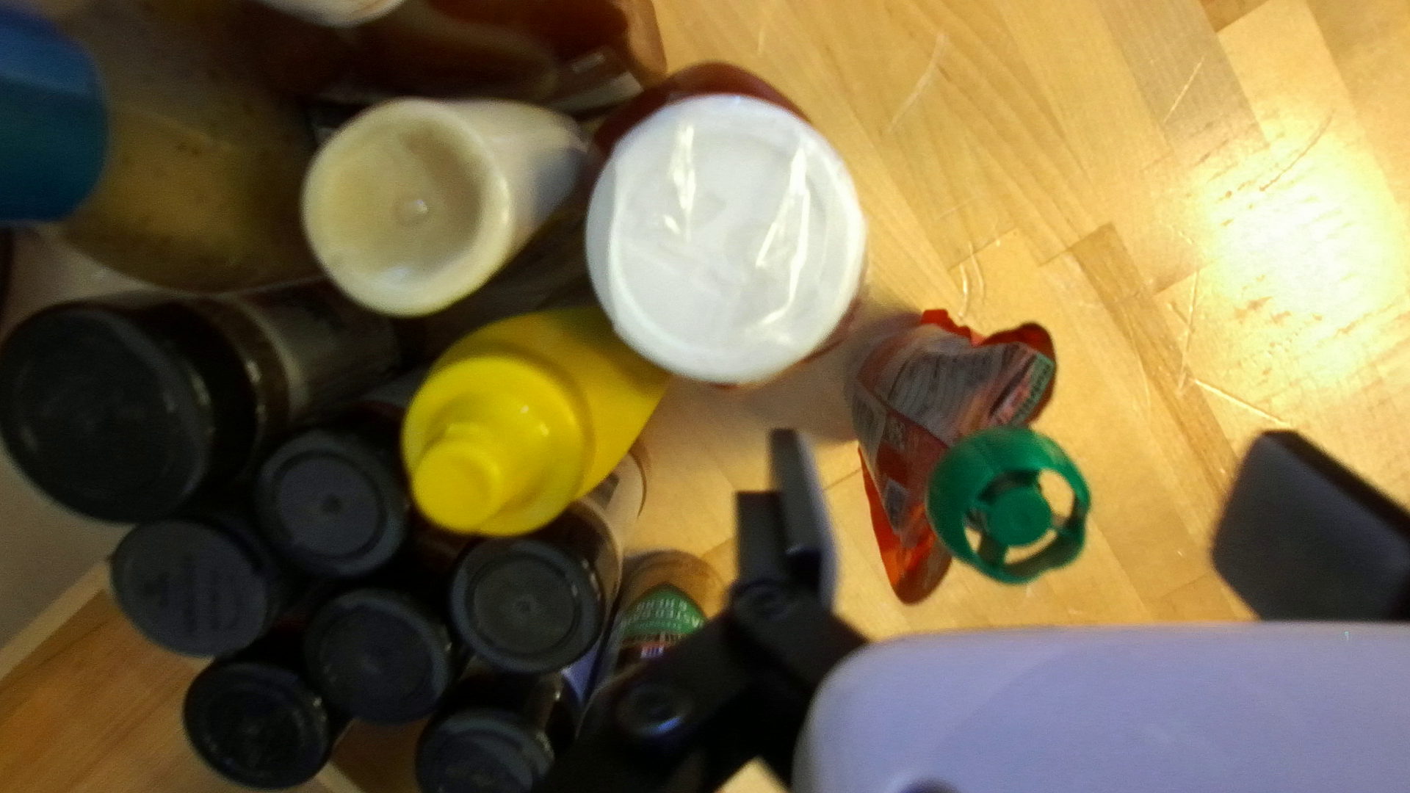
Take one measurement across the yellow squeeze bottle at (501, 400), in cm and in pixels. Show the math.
Actual span ≈ 4.3 cm
Endpoints: (448, 350), (592, 488)
Apparent span = √((592 − 448)² + (488 − 350)²) = 199 px
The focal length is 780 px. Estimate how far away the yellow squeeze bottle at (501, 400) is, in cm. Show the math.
Distance from the camera = focal length × actual span / apparent span = 780 × 4.3 / 199 = 16.9 cm
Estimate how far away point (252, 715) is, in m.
0.222
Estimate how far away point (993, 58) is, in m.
0.267
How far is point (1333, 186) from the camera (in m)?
0.273
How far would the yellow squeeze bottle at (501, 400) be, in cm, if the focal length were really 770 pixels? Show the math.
Distance from the camera = focal length × actual span / apparent span = 770 × 4.3 / 199 = 16.6 cm
